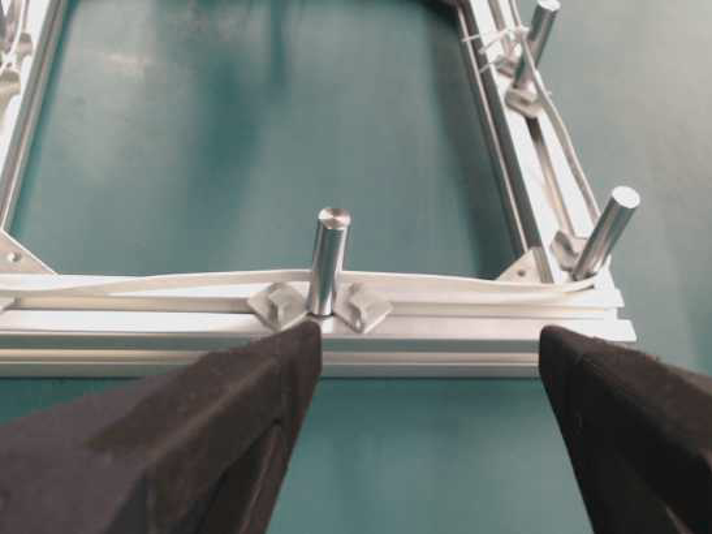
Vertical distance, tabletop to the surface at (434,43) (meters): 0.000
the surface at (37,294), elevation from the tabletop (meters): 0.027
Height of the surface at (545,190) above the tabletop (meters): 0.026
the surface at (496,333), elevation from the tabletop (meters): 0.026
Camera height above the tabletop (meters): 0.295
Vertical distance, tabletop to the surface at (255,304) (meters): 0.029
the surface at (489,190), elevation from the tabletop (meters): 0.000
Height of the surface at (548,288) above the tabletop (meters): 0.032
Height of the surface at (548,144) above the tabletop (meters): 0.029
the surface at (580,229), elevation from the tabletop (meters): 0.031
